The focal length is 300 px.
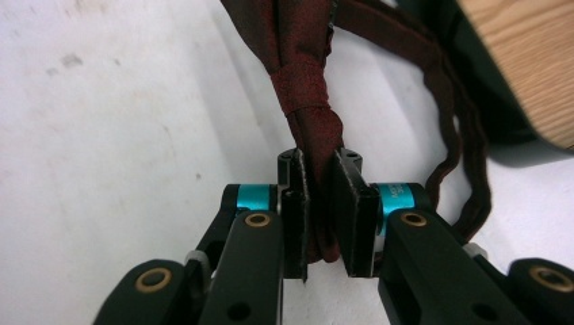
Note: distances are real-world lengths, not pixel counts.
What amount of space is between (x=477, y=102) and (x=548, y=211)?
60 millimetres

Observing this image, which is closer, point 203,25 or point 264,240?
point 264,240

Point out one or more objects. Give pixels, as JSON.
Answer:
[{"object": "plain dark red bow tie", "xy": [305, 102]}]

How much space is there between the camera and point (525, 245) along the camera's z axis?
12.6 centimetres

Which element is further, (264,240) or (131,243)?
(131,243)

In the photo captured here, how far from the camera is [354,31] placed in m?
0.144

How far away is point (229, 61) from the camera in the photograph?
141 mm

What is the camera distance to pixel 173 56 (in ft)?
0.460

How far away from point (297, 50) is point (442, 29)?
0.075m

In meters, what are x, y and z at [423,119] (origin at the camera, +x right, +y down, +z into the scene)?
(0.064, -0.020, 0.138)

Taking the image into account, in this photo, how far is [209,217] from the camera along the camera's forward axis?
0.406 feet

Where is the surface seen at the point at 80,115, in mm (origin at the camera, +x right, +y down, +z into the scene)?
(-93, -21, 132)

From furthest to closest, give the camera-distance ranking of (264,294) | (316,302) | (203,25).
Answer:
(203,25)
(316,302)
(264,294)

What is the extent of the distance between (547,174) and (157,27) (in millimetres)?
197

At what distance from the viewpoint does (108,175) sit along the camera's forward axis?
0.413 ft

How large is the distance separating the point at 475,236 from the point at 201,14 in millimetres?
165

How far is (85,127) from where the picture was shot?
5.13 inches

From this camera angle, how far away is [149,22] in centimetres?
14.4
